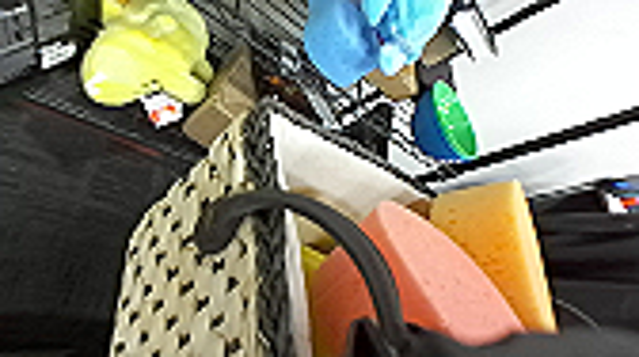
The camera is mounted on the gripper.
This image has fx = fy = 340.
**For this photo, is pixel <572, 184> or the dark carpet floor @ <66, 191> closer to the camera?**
The dark carpet floor @ <66, 191>.

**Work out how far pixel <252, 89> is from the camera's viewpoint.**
Roughly 74.4 centimeters.

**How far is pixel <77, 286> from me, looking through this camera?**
Roughly 71.6 centimeters.

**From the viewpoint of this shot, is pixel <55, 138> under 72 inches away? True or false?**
True.

